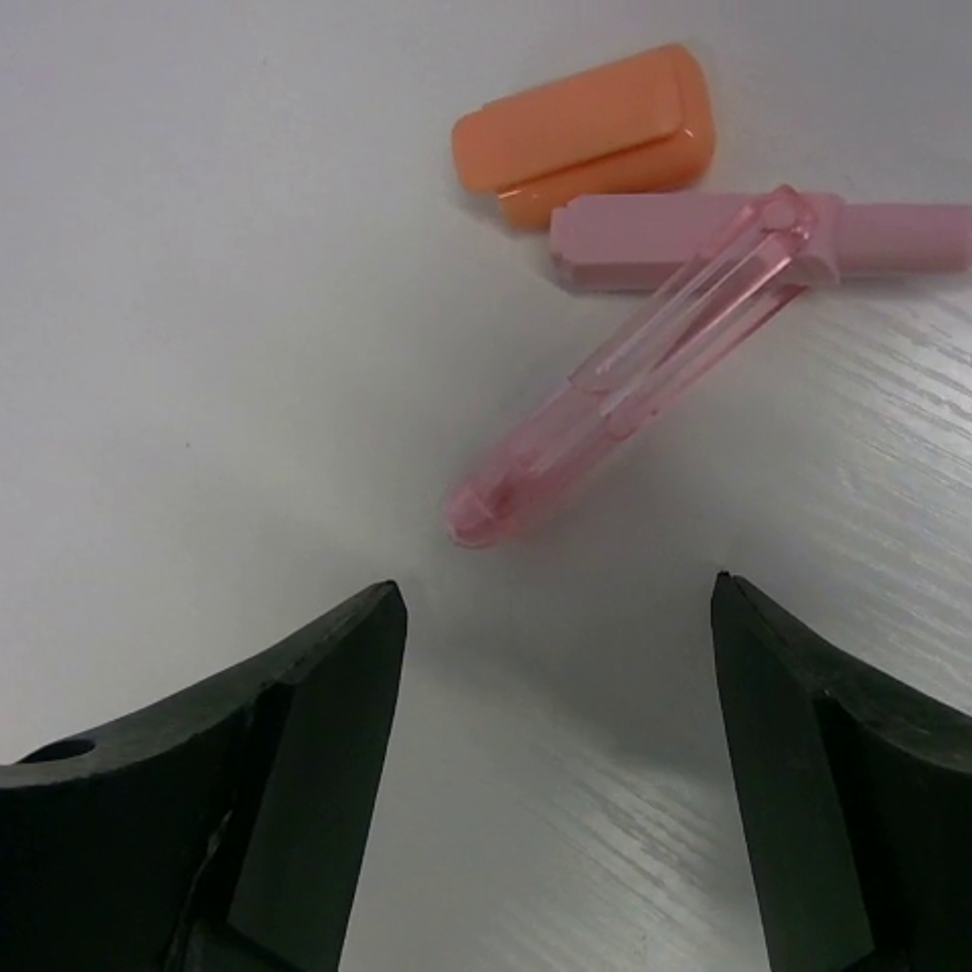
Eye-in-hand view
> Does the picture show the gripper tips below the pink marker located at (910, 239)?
yes
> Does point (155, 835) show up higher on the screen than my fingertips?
no
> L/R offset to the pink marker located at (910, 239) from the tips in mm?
58 to the right
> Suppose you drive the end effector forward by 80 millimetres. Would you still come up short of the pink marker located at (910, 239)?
no
